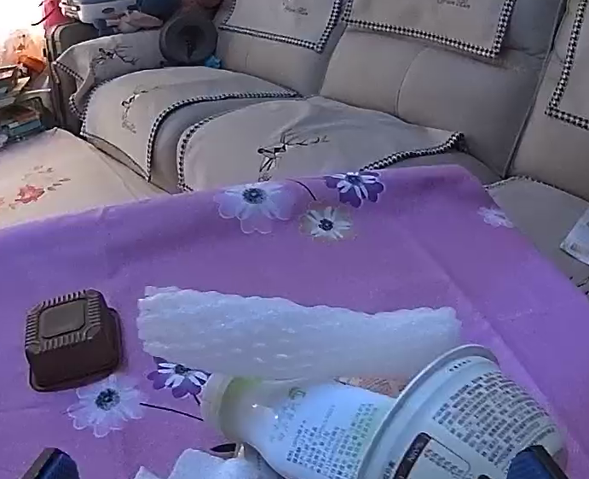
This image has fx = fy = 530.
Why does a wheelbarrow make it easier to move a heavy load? Its wheel carries much of the weight and its long handles act as a lever.
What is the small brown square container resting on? the flowered tablecloth
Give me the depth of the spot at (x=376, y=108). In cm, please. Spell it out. One hundred fifty-nine centimetres.
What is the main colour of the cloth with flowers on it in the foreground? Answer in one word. Purple
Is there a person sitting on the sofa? No, nobody is there.
